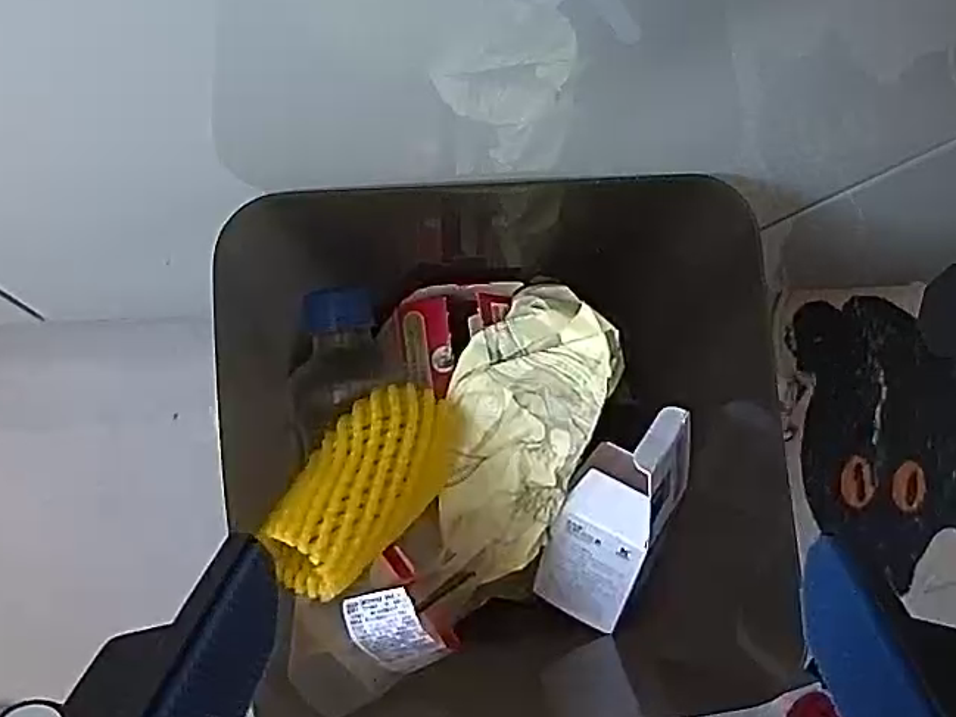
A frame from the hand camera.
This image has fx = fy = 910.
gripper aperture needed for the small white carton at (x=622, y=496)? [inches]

1.6

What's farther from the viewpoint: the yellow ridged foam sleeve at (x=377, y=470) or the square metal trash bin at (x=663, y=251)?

square metal trash bin

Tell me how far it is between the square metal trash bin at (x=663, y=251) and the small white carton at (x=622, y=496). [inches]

4.0

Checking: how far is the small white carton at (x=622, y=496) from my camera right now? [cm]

35.5

